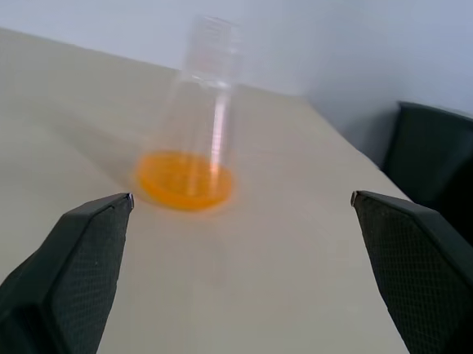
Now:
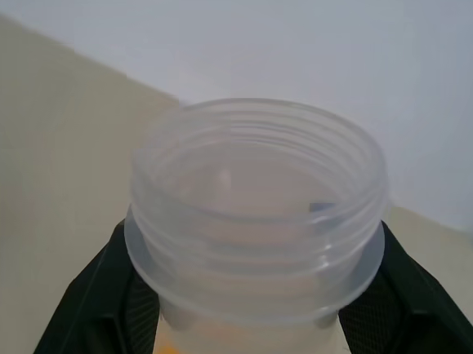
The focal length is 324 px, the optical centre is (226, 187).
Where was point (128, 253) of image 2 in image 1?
on the gripper
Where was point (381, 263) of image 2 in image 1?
on the gripper
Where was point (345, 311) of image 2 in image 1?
on the gripper
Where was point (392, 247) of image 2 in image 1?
on the gripper
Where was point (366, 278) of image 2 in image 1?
moved
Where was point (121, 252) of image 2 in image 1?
on the gripper
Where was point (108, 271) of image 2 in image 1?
on the gripper
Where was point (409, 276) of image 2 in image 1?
on the gripper
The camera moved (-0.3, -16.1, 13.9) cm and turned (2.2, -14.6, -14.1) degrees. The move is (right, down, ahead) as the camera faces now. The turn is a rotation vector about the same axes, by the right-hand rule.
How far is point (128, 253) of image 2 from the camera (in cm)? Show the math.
Same point in image 1: it moves with the camera, so can't triangulate
Depth by eye ≈ 6.8 cm
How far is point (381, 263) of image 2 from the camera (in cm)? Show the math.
Same point in image 1: it moves with the camera, so can't triangulate
Depth by eye ≈ 6.8 cm
